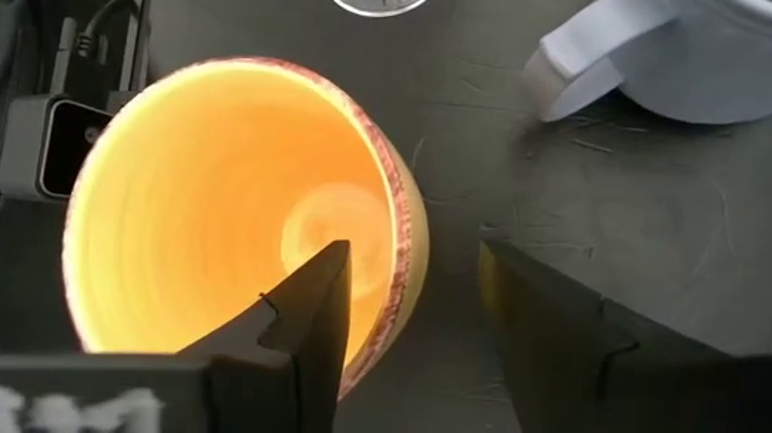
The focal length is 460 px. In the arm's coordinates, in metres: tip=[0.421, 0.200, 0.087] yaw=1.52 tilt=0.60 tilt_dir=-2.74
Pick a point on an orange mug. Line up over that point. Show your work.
Orange mug: pixel (194, 178)
Spot straight below the gripper: (414, 255)
Gap right in the image ≈ -0.067 m
Gap up in the image ≈ 0.023 m
Image right, in the arm's axes = (cos(yaw), sin(yaw)) = (cos(1.52), sin(1.52)) = (0.051, 0.999)
Image up, in the arm's axes = (-sin(yaw), cos(yaw)) = (-0.999, 0.051)
Move = gap right × image right + gap up × image up = -0.067 × (0.051, 0.999) + 0.023 × (-0.999, 0.051) = (-0.026, -0.066) m
Goal = tip + move = (0.421, 0.200) + (-0.026, -0.066) = (0.395, 0.134) m
Length of the move = √((-0.026)² + (-0.066)²) = 0.071 m
Lined up before moving (within 0.02 m)? 0.071 ≥ 0.02, so no
